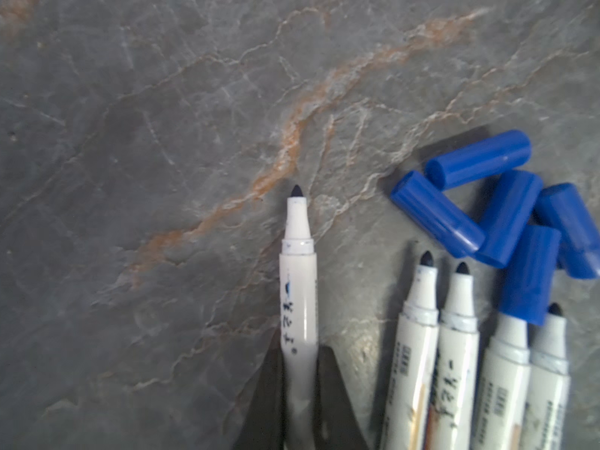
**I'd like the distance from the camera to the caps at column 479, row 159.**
approx. 94 millimetres

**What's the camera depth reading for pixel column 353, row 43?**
approx. 102 millimetres

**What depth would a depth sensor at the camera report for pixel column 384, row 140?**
approx. 103 millimetres

